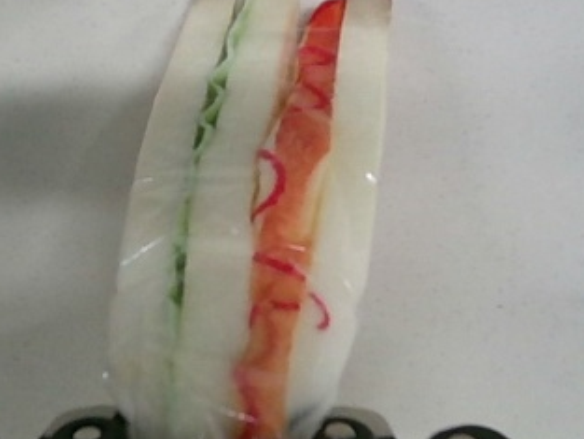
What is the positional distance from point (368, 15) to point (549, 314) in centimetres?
10.3

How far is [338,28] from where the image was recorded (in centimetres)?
16.1

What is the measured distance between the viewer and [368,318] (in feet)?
0.679

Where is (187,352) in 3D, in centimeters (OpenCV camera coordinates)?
(-1.7, 2.2, 12.2)

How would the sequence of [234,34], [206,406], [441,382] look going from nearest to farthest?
[206,406] < [234,34] < [441,382]

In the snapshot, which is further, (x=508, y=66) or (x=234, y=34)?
(x=508, y=66)

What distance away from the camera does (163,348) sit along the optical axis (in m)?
0.124

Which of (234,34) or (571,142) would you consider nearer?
(234,34)

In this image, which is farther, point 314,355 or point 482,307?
point 482,307

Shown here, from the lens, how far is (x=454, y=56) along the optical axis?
0.626 ft

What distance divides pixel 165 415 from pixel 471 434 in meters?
0.049

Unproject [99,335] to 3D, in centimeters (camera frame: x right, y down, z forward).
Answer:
(-5.3, 3.2, 20.4)

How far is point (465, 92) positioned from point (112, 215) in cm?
10.1

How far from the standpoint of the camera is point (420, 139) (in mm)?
196

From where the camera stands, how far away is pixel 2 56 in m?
0.184

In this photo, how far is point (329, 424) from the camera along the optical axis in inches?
4.89

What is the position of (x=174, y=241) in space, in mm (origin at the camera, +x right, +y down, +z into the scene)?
(-21, 4, 132)

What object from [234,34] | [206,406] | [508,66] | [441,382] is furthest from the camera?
[441,382]

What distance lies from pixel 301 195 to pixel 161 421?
0.148 ft

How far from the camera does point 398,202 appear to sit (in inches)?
7.86

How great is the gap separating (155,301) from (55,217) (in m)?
0.080

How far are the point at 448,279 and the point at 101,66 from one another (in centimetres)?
11.1

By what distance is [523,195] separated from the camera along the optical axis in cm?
20.1
